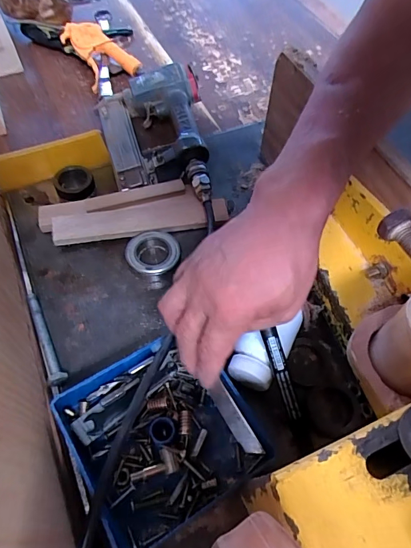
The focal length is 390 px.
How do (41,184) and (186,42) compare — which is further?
(186,42)

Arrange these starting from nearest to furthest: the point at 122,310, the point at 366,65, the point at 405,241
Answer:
the point at 405,241 → the point at 366,65 → the point at 122,310

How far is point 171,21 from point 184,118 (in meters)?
0.31

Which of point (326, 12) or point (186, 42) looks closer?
point (186, 42)

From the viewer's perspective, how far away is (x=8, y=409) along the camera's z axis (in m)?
0.24

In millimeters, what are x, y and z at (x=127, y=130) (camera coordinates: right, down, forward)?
(-99, -182, 504)

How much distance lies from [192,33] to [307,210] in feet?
1.85

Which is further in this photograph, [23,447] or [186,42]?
[186,42]

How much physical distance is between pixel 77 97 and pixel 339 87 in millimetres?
418

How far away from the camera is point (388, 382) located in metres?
0.31

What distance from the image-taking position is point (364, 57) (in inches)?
11.34

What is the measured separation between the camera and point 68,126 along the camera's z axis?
54.6cm

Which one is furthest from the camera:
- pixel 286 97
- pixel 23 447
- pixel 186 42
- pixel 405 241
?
pixel 186 42

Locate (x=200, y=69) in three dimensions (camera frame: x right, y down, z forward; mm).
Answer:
(-8, -325, 632)

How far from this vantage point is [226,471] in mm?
323

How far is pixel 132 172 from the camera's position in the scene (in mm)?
475

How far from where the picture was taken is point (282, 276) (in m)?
0.27

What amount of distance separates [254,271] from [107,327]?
191 millimetres

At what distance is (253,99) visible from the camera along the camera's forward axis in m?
0.60

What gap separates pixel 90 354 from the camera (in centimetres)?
37.7

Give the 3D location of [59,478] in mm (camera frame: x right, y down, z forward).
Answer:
(-112, 156, 293)

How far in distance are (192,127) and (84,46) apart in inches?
9.57

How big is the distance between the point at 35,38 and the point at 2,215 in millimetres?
354
